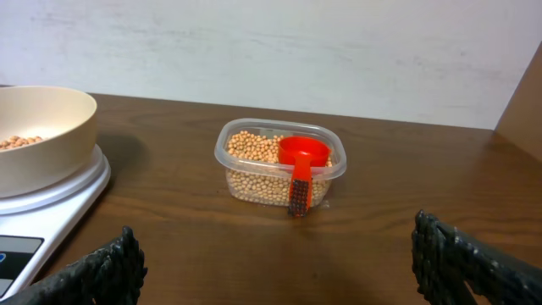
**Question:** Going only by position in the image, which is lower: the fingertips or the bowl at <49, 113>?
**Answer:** In the image, the fingertips appear lower than the bowl at <49, 113>.

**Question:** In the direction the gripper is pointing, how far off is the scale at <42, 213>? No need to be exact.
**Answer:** 15 cm in the pointing direction.

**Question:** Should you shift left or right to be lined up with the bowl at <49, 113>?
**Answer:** Confirmed: left.

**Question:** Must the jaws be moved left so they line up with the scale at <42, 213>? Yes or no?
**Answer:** yes

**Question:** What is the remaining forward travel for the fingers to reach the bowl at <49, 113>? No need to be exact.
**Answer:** Roughly 27 cm ahead of the tips.

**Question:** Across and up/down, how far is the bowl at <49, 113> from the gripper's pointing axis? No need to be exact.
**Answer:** Move the gripper 29 cm left and 3 cm down.

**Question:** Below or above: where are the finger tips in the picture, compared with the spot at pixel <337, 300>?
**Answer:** The finger tips appear above the spot at pixel <337, 300> in the picture.

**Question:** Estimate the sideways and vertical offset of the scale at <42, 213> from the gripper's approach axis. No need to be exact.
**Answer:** You'd move 23 cm left and 10 cm down.

